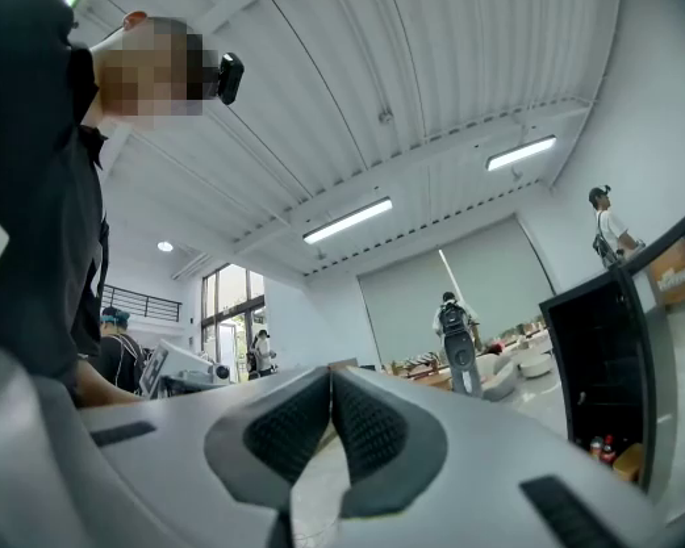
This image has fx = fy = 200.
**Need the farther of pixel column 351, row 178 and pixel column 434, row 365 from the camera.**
pixel column 434, row 365

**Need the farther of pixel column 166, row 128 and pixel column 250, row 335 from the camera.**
pixel column 250, row 335

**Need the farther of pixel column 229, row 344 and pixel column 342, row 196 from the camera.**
pixel column 229, row 344

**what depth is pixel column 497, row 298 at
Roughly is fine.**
approximately 3.0 m

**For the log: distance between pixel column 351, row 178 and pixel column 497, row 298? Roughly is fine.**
approximately 3.1 m

